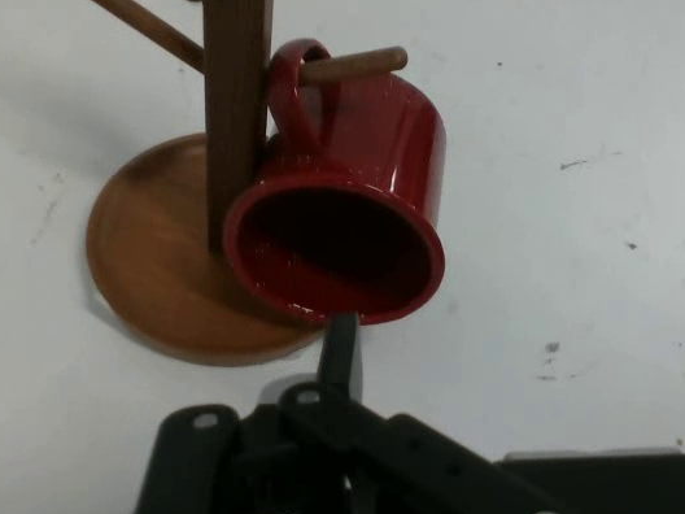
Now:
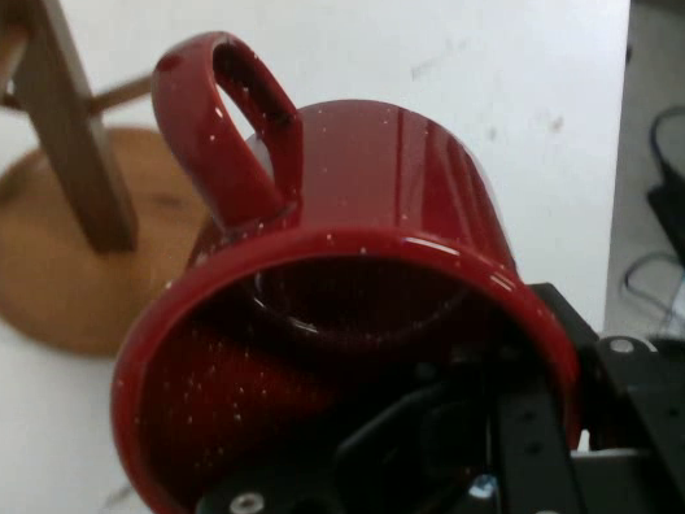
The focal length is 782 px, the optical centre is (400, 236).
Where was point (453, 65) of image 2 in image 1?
[604, 170]
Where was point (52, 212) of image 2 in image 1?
[183, 199]
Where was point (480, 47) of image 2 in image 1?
[636, 160]
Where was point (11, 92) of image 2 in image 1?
[197, 44]
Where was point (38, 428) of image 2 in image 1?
[101, 407]
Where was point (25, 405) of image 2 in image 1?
[97, 379]
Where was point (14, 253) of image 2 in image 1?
[136, 227]
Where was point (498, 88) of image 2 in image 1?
[647, 203]
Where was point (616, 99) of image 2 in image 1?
out of view
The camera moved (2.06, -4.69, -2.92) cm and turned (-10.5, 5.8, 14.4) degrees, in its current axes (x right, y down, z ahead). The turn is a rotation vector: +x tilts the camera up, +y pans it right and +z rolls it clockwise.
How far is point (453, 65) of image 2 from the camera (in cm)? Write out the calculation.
In image 1: (604, 170)
Lens distortion: small
Corrected for the turn = (604, 170) rotated by (10.5, -5.8, -14.4) degrees = (487, -14)
Parallax in y = -14 - 65 = -79 px
Pixels from centre = -14 - 236 = -250 px
Depth = (focal length * move down - pixels from centre * move ahead) / parallax = (782 * (-4.69) - (-250) * (-2.92)) / (-79) = (-3667.58 - 730) / (-79) = -4397.58 / (-79) = 55.7 cm
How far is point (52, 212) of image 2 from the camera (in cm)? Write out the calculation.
In image 1: (183, 199)
Lens distortion: small
Corrected for the turn = (183, 199) rotated by (10.5, -5.8, -14.4) degrees = (69, 119)
Parallax in y = 119 - 212 = -93 px
Pixels from centre = 119 - 236 = -117 px
Depth = (focal length * move down - pixels from centre * move ahead) / parallax = (782 * (-4.69) - (-117) * (-2.92)) / (-93) = (-3667.58 - 341.64) / (-93) = -4009.22 / (-93) = 43.1 cm
